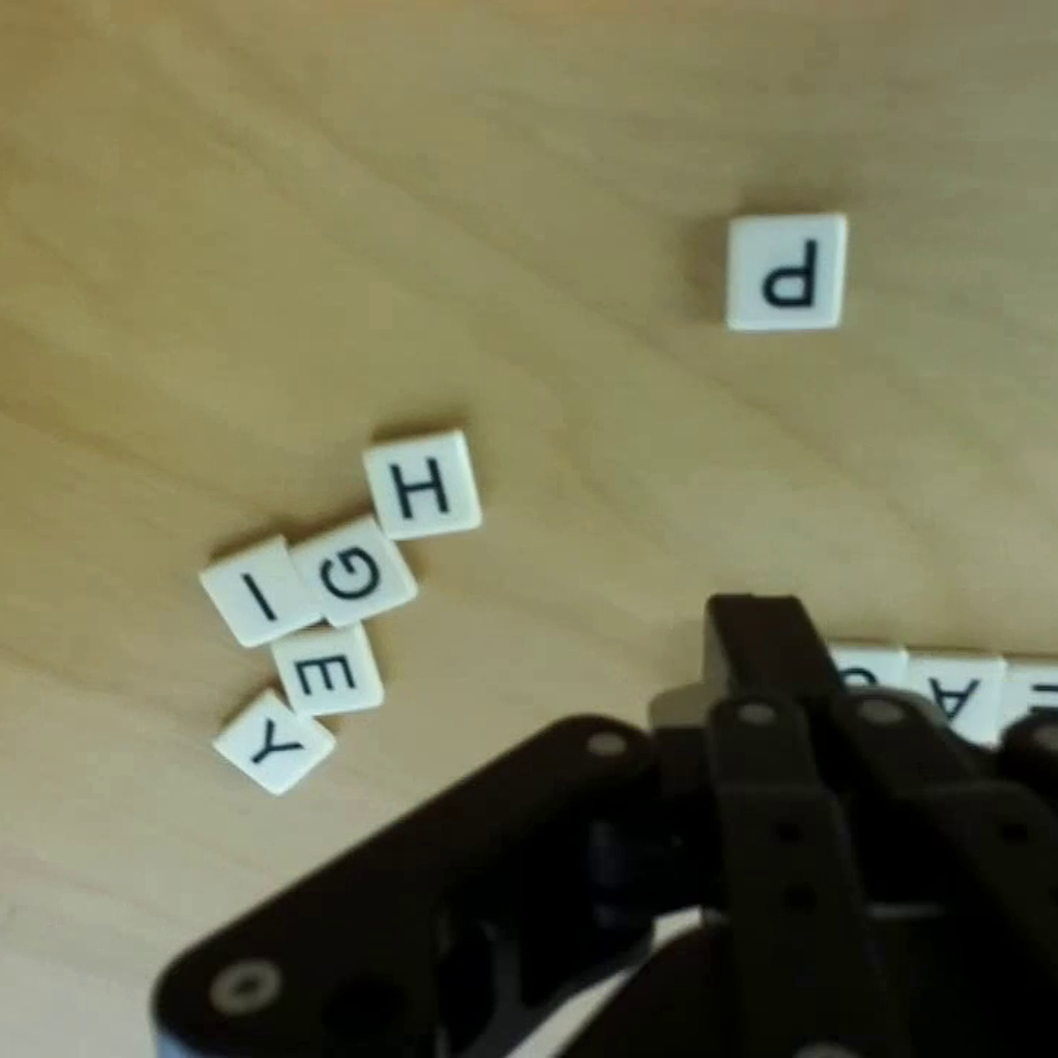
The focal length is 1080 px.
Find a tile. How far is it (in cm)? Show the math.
Pixel: (782, 247)
Endpoints: (728, 272), (844, 272)
Span in pixels = 844 - 728 = 116 px
True span ≈ 1.9 cm
Depth = focal length * true span / span in pixels = 1080 * 1.9 / 116 = 17.7 cm
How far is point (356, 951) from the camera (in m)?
0.09
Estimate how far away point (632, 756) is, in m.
0.12
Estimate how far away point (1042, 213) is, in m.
0.18
